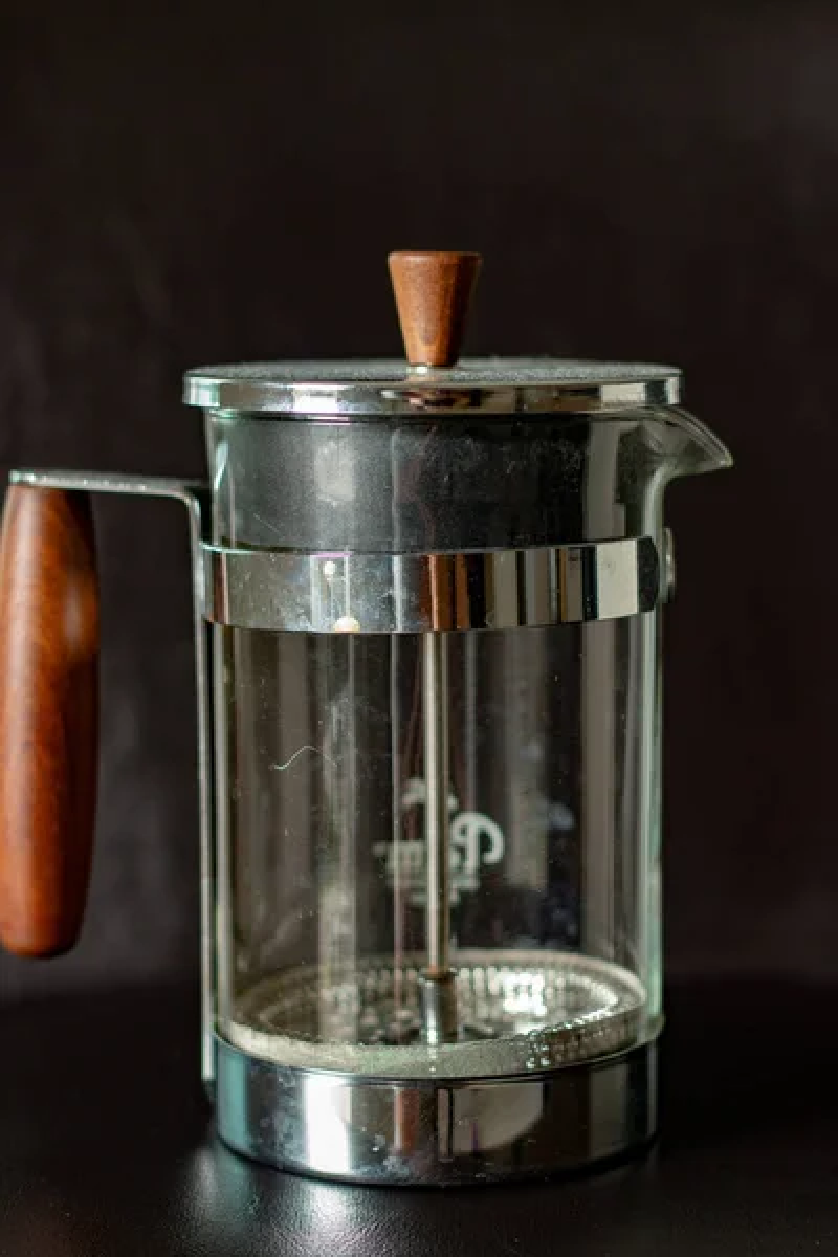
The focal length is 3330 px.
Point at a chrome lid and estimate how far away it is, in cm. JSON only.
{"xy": [432, 388], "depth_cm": 64.8}
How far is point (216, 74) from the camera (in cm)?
81.2
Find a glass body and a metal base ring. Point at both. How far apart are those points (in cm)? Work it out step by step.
Glass body: pixel (497, 769), depth: about 72.0 cm
Metal base ring: pixel (434, 1121), depth: about 67.3 cm
Difference in the image plane: about 7.0 cm
Depth difference = 72.0 - 67.3 = 4.7 cm
Distance = sqrt(difference in the image plane^2 + depth difference^2) = sqrt(7.0^2 + 4.7^2) = 8.4 cm
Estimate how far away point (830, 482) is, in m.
0.832
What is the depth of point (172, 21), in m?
0.809
